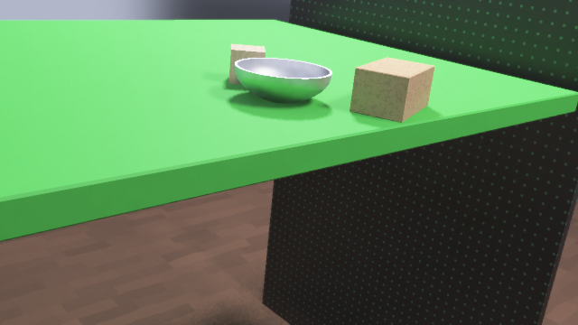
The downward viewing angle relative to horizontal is 20°.
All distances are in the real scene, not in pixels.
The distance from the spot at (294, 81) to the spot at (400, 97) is 109 mm.
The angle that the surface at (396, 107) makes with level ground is 90°.
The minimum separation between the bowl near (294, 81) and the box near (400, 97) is 26 mm.
